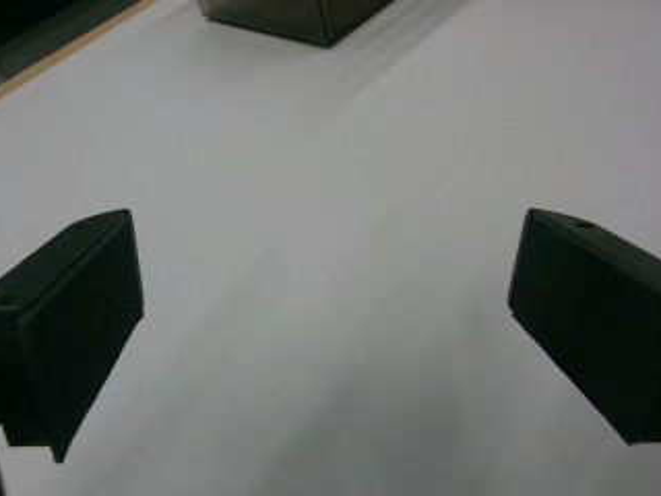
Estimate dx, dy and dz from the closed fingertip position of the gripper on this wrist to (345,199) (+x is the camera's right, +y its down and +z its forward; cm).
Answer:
(0.5, -2.1, 6.9)

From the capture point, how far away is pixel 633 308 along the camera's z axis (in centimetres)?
7.3

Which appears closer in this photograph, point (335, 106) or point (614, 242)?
point (614, 242)

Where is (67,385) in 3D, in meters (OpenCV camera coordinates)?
(-0.044, 0.023, 0.070)

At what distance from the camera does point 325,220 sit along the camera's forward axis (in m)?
0.175

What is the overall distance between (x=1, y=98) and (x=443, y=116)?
0.344m

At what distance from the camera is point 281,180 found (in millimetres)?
196

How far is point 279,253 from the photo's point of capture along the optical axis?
0.554 ft

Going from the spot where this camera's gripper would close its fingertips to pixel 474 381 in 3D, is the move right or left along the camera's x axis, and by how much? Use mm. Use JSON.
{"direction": "right", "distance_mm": 38}

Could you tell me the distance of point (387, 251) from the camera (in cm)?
16.0

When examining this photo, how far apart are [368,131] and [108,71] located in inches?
8.99

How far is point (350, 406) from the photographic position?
126mm

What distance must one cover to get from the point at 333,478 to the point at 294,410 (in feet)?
0.070

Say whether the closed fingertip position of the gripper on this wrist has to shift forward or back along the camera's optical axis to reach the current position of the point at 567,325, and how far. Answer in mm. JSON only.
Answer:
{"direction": "back", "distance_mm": 24}

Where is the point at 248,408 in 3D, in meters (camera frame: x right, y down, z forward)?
(-0.024, 0.048, 0.132)

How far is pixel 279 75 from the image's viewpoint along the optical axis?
0.848 feet

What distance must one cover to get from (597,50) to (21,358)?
0.245m

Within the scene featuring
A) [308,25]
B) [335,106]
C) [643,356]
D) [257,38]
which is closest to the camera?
[643,356]

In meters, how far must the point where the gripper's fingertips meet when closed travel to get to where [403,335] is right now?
0.041

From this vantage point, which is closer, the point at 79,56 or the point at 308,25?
the point at 308,25

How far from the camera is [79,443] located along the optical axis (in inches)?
5.29

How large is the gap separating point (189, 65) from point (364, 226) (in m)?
0.203

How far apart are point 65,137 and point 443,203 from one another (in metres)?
0.236

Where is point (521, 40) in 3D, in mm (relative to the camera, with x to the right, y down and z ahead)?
(94, -103, 229)

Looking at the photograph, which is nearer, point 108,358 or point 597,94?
point 108,358

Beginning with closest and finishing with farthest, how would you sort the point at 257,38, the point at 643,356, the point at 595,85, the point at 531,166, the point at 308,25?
the point at 643,356, the point at 531,166, the point at 595,85, the point at 308,25, the point at 257,38

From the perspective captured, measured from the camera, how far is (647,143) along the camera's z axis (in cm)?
16.8
